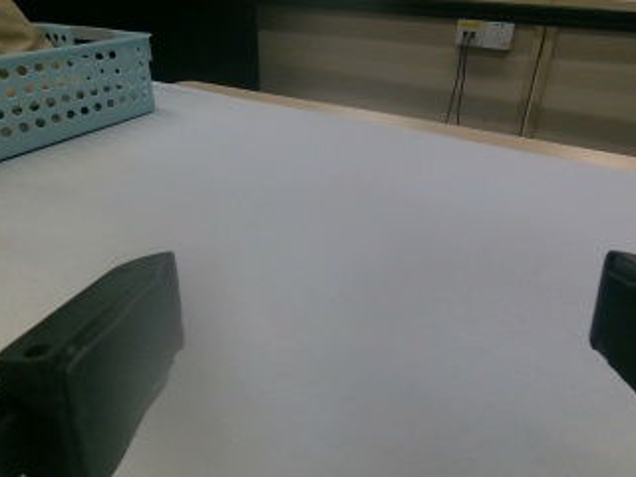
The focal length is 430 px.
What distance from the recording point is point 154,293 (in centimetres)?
8.0

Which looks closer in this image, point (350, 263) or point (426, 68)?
point (350, 263)

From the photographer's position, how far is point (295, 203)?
1.056ft

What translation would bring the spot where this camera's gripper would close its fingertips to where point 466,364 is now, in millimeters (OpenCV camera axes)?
(51, 51, 80)

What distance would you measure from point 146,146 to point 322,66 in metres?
1.314

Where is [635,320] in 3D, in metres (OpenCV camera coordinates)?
(0.063, 0.016, 0.081)

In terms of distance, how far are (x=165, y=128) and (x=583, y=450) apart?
0.451m

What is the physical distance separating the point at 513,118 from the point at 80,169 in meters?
1.380

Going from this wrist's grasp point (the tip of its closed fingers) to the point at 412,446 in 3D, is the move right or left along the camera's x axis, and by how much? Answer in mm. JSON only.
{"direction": "right", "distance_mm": 19}

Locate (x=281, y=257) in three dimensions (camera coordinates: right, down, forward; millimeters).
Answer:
(-22, 11, 266)

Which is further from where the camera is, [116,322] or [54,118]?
[54,118]

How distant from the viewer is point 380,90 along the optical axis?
1551 mm

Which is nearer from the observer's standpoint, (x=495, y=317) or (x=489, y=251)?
(x=495, y=317)

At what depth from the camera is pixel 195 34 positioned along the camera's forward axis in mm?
1296

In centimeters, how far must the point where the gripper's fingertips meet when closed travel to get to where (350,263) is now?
14.7

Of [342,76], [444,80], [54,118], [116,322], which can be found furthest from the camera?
[342,76]

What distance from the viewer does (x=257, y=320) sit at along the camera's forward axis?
0.220m

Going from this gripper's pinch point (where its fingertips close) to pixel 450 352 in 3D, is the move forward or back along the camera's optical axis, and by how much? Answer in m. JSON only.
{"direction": "forward", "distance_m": 0.086}

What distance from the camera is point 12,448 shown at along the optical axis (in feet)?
0.185

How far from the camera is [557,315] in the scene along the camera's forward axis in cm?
21.5

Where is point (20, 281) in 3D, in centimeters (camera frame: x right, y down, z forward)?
(-16.6, 2.4, 25.2)

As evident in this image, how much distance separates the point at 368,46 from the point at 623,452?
5.053ft

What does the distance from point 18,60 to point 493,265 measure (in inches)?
16.44

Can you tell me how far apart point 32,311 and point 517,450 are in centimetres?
23.7

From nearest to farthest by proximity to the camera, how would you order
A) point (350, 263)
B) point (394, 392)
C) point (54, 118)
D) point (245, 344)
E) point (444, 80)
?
point (394, 392) → point (245, 344) → point (350, 263) → point (54, 118) → point (444, 80)

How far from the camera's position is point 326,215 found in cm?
30.6

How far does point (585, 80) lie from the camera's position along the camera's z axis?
4.154 ft
